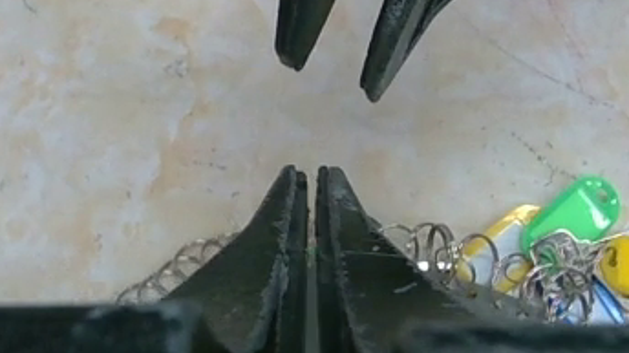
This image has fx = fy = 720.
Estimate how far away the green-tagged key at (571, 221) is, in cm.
28.0
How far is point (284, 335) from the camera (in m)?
0.07
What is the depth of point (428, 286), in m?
0.09
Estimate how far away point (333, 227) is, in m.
0.11
